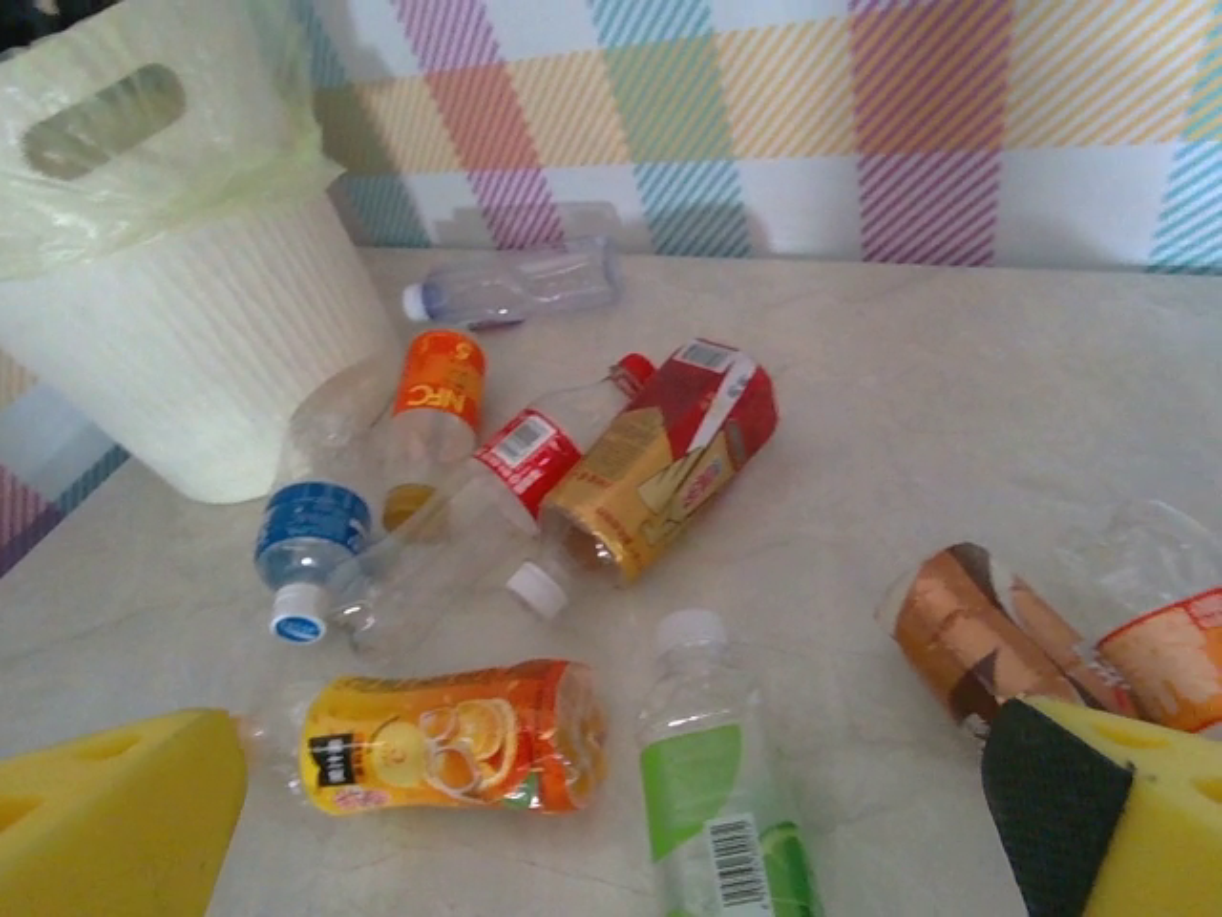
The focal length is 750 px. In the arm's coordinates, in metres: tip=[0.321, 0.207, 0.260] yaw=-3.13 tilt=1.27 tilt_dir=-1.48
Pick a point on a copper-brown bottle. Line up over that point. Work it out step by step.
Copper-brown bottle: pixel (965, 631)
Going straight down, the gripper lands: below the picture
Offset right in the picture: about 0.087 m
Offset up in the picture: about 0.114 m
Picture right, in the arm's axes = (cos(yaw), sin(yaw)) = (cos(-3.13), sin(-3.13)) = (-1.000, -0.012)
Picture up, in the arm's axes = (-sin(yaw), cos(yaw)) = (0.012, -1.000)
Move = offset right * picture right + offset up * picture up = 0.087 * (-1.000, -0.012) + 0.114 * (0.012, -1.000) = (-0.086, -0.115) m
New position = tip + move = (0.321, 0.207) + (-0.086, -0.115) = (0.235, 0.092) m
Length of the move = sqrt((-0.086)^2 + (-0.115)^2) = 0.144 m
Lined up to begin with (within 0.02 m)? 0.144 >= 0.02, so no
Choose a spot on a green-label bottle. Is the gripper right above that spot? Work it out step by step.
Green-label bottle: pixel (711, 774)
Going straight down, the gripper lands: below the picture
Offset right in the picture: about -0.014 m
Offset up in the picture: about 0.075 m
Picture right, in the arm's axes = (cos(yaw), sin(yaw)) = (cos(-3.13), sin(-3.13)) = (-1.000, -0.012)
Picture up, in the arm's axes = (-sin(yaw), cos(yaw)) = (0.012, -1.000)
Move = offset right * picture right + offset up * picture up = -0.014 * (-1.000, -0.012) + 0.075 * (0.012, -1.000) = (0.015, -0.075) m
New position = tip + move = (0.321, 0.207) + (0.015, -0.075) = (0.336, 0.132) m
Length of the move = sqrt(0.015^2 + (-0.075)^2) = 0.076 m
Lined up (within 0.02 m)? 0.076 >= 0.02, so no
